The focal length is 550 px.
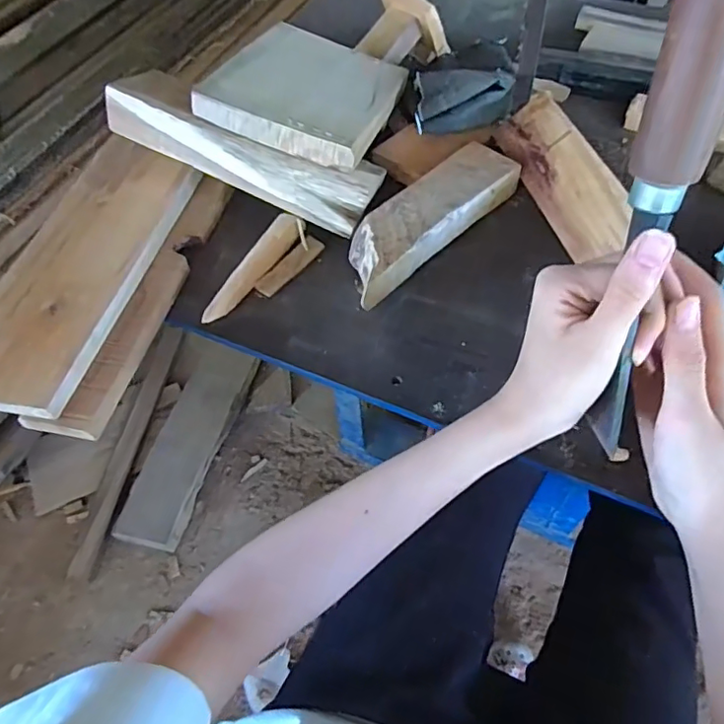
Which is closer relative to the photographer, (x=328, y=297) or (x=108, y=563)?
(x=328, y=297)

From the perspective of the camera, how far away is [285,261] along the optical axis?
47.0 centimetres

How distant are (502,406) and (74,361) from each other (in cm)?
29.7

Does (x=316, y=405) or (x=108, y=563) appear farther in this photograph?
(x=316, y=405)

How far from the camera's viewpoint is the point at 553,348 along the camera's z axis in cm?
28.7

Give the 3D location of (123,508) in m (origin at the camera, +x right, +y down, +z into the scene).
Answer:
(-0.473, 0.291, 1.098)

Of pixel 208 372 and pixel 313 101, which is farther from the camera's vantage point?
pixel 208 372

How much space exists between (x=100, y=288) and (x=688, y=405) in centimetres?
40.3

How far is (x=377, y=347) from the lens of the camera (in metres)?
0.427

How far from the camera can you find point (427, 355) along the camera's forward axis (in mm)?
416

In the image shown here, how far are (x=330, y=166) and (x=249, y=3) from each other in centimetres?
160.5

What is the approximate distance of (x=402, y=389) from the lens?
15.77 inches

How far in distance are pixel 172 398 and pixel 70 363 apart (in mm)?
953

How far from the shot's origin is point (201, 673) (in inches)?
12.22

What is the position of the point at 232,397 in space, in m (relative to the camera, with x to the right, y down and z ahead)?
(-0.290, 0.078, 1.237)

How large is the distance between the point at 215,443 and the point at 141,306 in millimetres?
784

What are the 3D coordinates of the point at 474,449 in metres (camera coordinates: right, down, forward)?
(0.065, 0.050, 0.316)

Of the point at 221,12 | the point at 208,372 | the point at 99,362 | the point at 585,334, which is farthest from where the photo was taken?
the point at 221,12

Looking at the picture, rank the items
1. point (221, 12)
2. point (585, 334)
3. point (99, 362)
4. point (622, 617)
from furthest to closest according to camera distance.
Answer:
point (221, 12)
point (622, 617)
point (99, 362)
point (585, 334)

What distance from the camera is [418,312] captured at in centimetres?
44.3

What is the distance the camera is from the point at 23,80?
4.217ft

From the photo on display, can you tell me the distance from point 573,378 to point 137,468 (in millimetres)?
1063

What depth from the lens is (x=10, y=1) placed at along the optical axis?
4.093 ft
